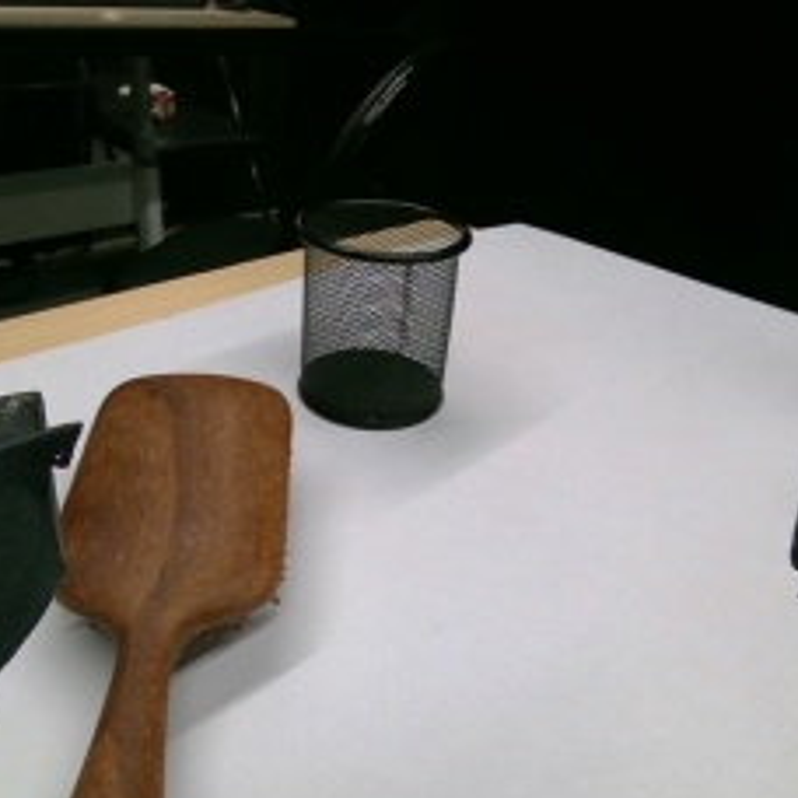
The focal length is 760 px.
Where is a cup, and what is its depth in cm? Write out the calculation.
Location: (379, 372)
Edges: (385, 201), (385, 428)
Span in the image = 428 - 201 = 227 px
Physical span ~ 12.7 cm
Depth = focal length * physical span / span in the image = 760 * 12.7 / 227 = 42.5 cm
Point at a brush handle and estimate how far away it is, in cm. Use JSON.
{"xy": [113, 778], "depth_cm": 20.3}
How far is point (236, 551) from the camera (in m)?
0.26
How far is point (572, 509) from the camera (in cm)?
36.0
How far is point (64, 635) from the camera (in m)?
0.27
